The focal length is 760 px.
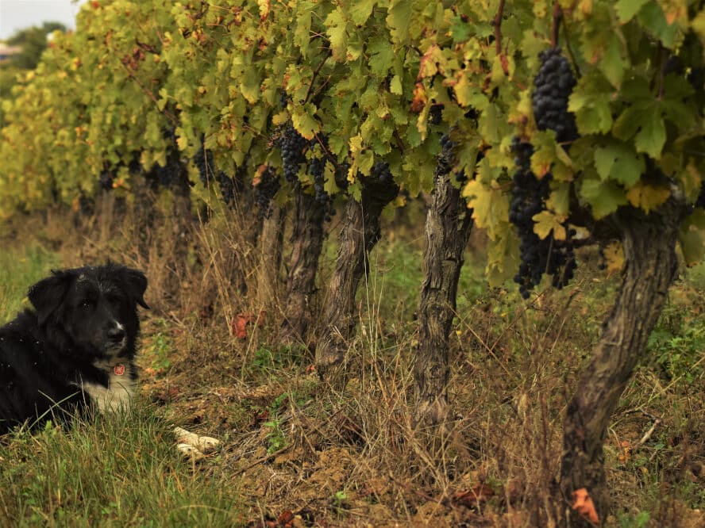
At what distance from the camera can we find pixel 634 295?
298 cm

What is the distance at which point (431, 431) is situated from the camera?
4.12 metres

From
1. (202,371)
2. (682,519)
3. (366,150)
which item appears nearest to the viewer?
(682,519)

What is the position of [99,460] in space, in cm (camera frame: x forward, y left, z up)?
(392, 131, -102)

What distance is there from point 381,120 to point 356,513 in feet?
7.24

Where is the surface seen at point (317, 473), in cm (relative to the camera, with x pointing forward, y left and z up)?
(412, 19, -114)

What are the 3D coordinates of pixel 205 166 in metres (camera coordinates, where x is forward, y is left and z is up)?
(7.21, 1.40, 0.93)

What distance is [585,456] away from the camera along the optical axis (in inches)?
123

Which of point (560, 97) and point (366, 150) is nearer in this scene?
point (560, 97)

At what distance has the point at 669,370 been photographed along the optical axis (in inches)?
212

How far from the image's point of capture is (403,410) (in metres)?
4.09

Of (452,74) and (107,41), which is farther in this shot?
(107,41)

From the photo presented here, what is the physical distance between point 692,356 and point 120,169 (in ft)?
24.6

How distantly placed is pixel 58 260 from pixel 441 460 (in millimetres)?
8856

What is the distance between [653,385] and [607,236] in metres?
2.26

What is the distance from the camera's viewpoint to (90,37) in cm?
1031

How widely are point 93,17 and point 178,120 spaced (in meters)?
3.39

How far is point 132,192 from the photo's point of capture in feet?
34.4

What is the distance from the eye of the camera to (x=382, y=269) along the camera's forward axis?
4730mm

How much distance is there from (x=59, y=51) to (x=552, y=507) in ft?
37.8

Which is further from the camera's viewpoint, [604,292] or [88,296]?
[604,292]

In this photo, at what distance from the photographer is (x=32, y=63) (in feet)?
124

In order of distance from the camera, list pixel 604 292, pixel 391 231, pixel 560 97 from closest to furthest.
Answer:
pixel 560 97, pixel 604 292, pixel 391 231
